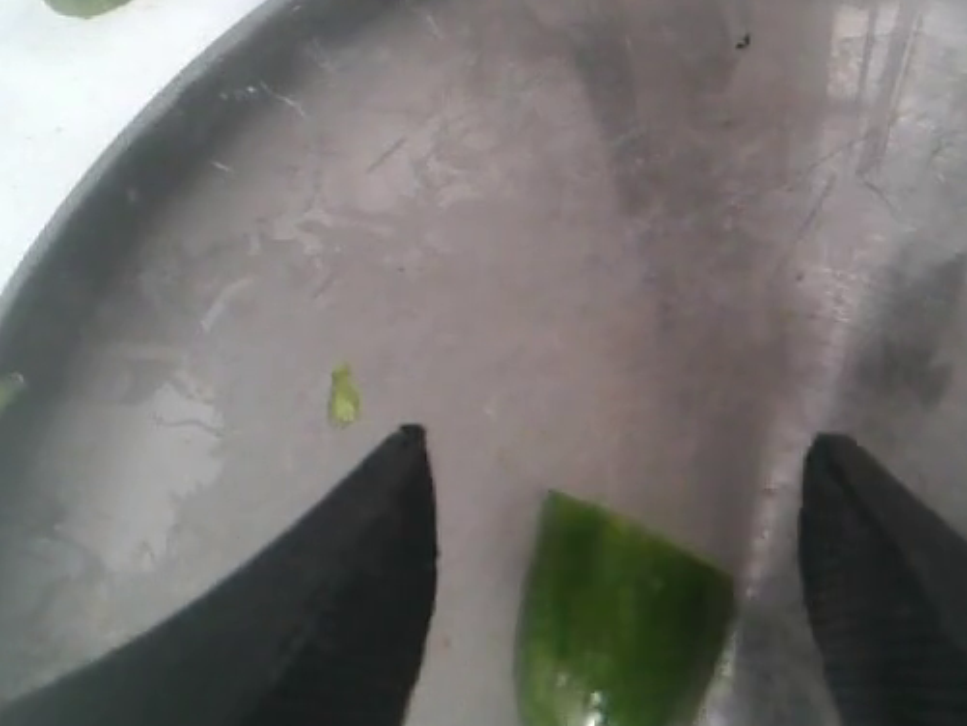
Tell the distance of the fingers tips to the vegetable seen at column 622, row 632. (Unit: centimeters) Just the number.
2.3
